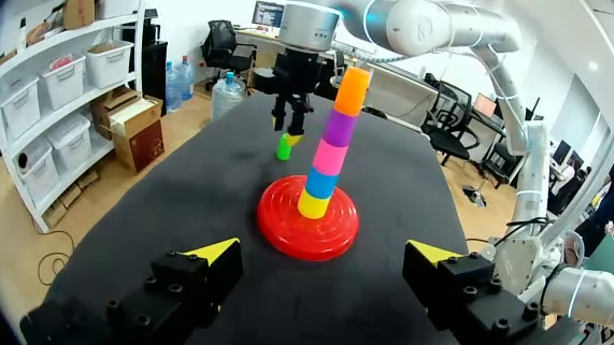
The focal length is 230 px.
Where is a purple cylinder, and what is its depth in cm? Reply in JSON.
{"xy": [340, 127], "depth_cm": 27.1}
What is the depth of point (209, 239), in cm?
28.4
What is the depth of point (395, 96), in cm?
289.6
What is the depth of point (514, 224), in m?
0.476
